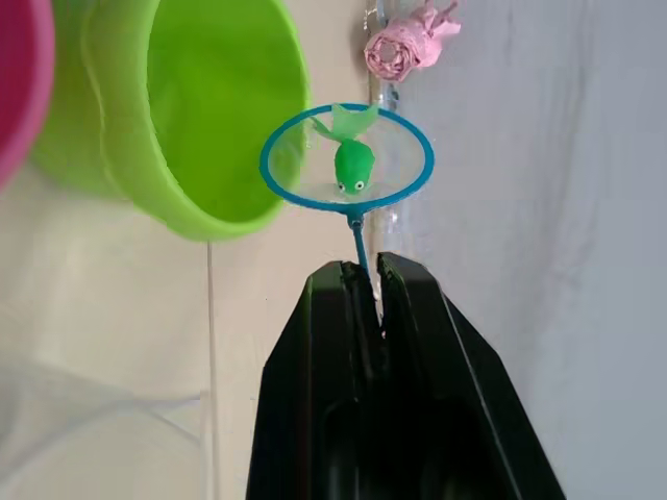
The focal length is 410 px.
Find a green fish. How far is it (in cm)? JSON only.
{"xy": [351, 163], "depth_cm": 17.5}
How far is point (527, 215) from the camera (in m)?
0.588
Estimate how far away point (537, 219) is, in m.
0.584
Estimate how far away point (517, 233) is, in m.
0.598
